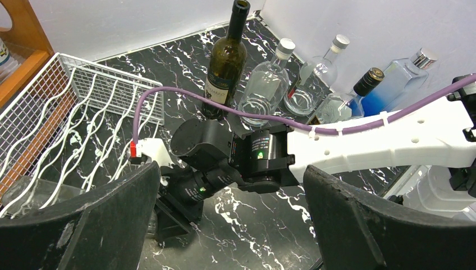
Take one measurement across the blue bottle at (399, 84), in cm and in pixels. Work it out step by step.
Physical size ≈ 7.0 cm
Endpoints: (384, 69), (410, 95)
Apparent size = √((410 - 384)² + (95 - 69)²) = 37 px
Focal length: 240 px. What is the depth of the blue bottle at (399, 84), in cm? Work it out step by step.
Depth = focal length × physical size / apparent size = 240 × 7.0 / 37 = 45.4 cm
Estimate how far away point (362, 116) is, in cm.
48.1
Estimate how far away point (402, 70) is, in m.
0.441
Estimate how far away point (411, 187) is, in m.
0.662
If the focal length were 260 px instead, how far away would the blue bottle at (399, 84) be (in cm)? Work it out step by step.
Depth = focal length × physical size / apparent size = 260 × 7.0 / 37 = 49.2 cm
